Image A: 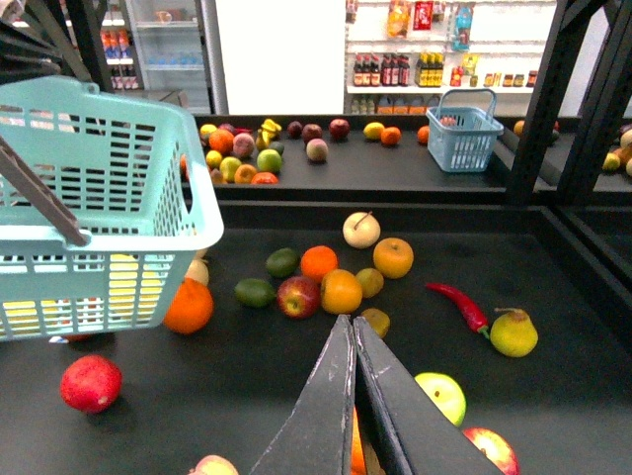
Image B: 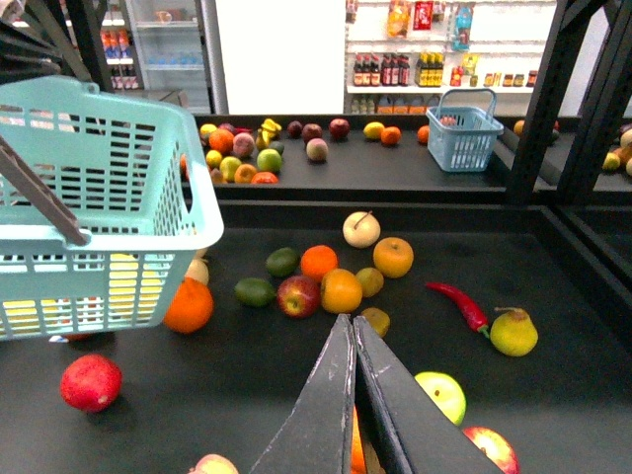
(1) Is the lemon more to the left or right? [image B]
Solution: Right.
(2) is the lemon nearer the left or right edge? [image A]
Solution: Right.
